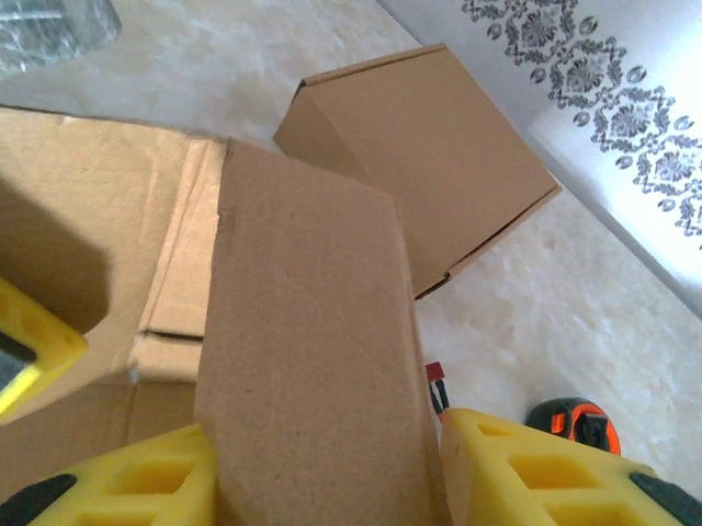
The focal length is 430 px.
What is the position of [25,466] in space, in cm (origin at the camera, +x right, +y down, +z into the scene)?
(-11.7, 7.1, 15.3)

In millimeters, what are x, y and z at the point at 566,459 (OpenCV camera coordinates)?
(35, 31, 70)

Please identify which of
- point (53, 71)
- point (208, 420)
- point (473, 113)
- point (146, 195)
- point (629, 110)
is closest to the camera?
point (208, 420)

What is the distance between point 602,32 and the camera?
365 millimetres

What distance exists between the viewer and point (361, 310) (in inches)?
3.11

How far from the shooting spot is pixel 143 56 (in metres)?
0.28

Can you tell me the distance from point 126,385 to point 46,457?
0.114 ft

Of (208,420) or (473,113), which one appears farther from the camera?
(473,113)

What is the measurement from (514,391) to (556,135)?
0.28 m

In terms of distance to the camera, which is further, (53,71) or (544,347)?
(544,347)

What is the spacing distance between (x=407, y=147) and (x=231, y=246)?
223 millimetres

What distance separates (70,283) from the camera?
125 mm

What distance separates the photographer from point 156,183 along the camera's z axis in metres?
0.10

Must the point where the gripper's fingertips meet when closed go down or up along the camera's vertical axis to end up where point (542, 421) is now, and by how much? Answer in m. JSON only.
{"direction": "down", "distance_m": 0.065}

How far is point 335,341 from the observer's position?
0.242 feet

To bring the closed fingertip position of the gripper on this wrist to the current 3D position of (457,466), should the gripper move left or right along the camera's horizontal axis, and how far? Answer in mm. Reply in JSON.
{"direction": "right", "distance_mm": 20}

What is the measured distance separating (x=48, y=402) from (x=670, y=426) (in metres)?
0.43

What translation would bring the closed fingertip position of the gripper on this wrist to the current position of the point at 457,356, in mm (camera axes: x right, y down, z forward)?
(72, 25, 201)

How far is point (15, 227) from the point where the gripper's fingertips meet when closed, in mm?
93

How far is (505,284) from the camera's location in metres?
0.34

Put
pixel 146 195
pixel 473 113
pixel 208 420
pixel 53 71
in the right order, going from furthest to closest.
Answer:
pixel 473 113 > pixel 53 71 > pixel 146 195 > pixel 208 420

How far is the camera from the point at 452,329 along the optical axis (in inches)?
11.86

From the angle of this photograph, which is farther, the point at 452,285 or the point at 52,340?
the point at 452,285

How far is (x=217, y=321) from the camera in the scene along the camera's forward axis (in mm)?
70

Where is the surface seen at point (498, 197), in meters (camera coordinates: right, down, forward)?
(0.102, -0.048, 0.298)

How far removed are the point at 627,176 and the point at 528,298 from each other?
190 millimetres
